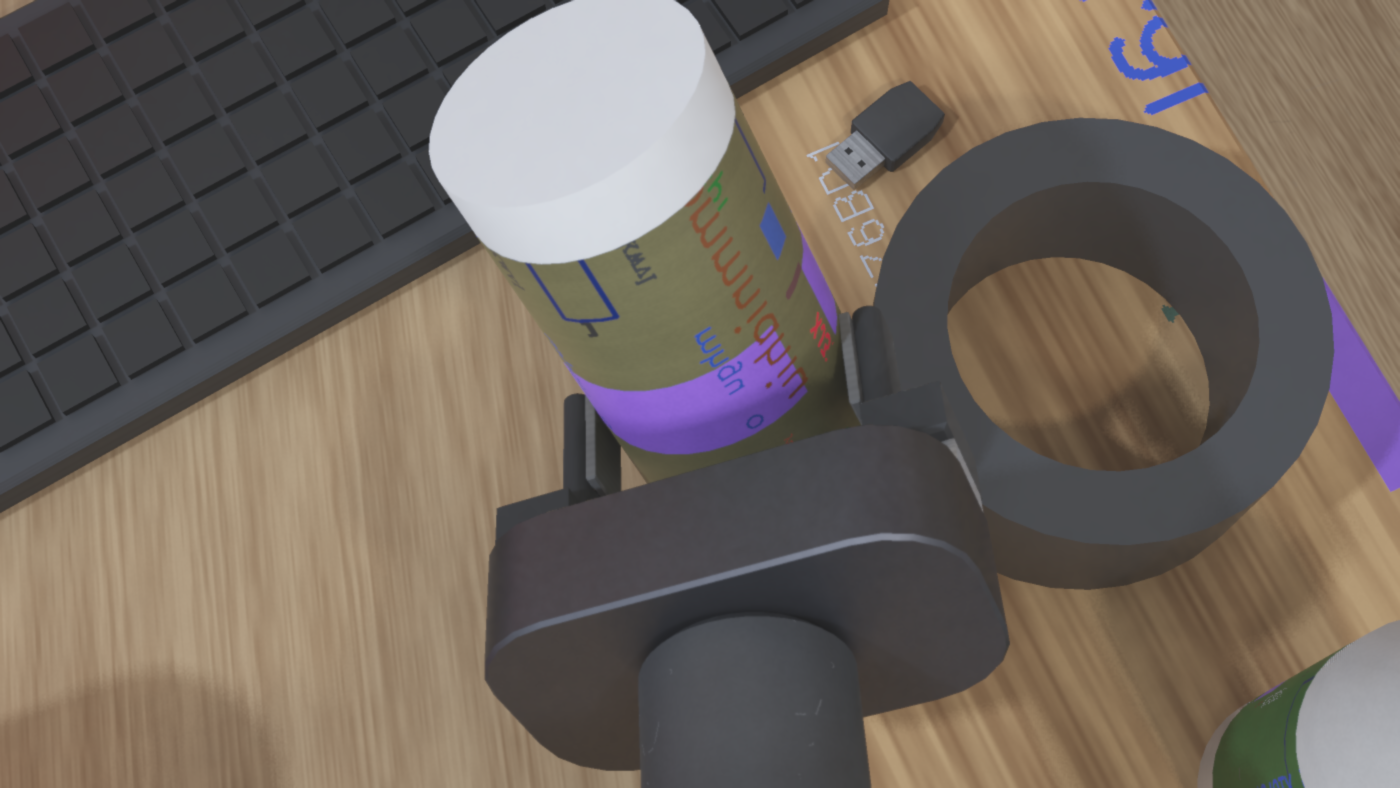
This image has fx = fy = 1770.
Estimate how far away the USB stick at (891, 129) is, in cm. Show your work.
True span ≈ 3.4 cm
Opposite edges: (838, 174), (929, 99)
Span in the image = sqrt((929 - 838)^2 + (174 - 99)^2) = 118 px
Depth = focal length * true span / span in the image = 1770 * 3.4 / 118 = 51.0 cm
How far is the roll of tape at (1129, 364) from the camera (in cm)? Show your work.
True span ≈ 11.4 cm
Opposite edges: (1006, 132), (1220, 536)
Span in the image = sqrt((1220 - 1006)^2 + (536 - 132)^2) = 457 px
Depth = focal length * true span / span in the image = 1770 * 11.4 / 457 = 44.2 cm
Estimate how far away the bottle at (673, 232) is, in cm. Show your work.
True span ≈ 5.3 cm
Opposite edges: (526, 306), (776, 182)
Span in the image = sqrt((776 - 526)^2 + (306 - 182)^2) = 279 px
Depth = focal length * true span / span in the image = 1770 * 5.3 / 279 = 33.6 cm
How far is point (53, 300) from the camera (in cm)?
47.4
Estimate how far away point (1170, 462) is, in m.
0.423
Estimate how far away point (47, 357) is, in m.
0.472
